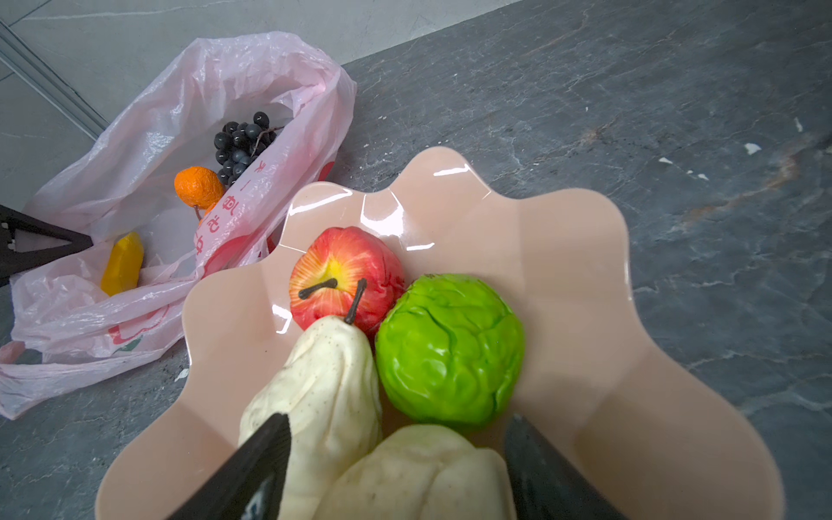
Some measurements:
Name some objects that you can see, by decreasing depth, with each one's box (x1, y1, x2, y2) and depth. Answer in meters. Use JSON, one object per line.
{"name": "orange fruit", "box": [174, 166, 224, 210], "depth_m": 0.344}
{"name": "pink plastic bag", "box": [0, 32, 356, 419], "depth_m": 0.225}
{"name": "red apple", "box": [289, 227, 406, 339], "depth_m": 0.150}
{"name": "green cabbage", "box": [376, 274, 524, 431], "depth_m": 0.115}
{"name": "beige scalloped bowl", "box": [96, 147, 784, 520], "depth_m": 0.095}

